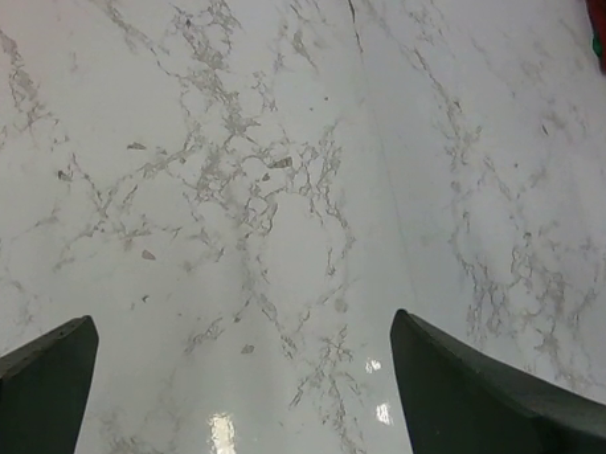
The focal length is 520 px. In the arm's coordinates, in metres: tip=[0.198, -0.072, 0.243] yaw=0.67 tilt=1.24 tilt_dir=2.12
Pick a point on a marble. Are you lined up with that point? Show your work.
Marble: at (237, 152)
Where the gripper would land, going straight down: (131, 399)
Offset right in the picture: about 0.076 m
Offset up in the picture: about 0.207 m
Picture right, in the arm's axes = (cos(yaw), sin(yaw)) = (cos(0.67), sin(0.67)) = (0.784, 0.621)
Picture up, in the arm's axes = (-sin(yaw), cos(yaw)) = (-0.621, 0.784)
Move = offset right * picture right + offset up * picture up = 0.076 * (0.784, 0.621) + 0.207 * (-0.621, 0.784) = (-0.069, 0.209) m
Target = tip + move = (0.198, -0.072) + (-0.069, 0.209) = (0.129, 0.137) m
Length of the move = sqrt((-0.069)^2 + 0.209^2) = 0.220 m
Lined up (within 0.02 m)? 0.220 >= 0.02, so no
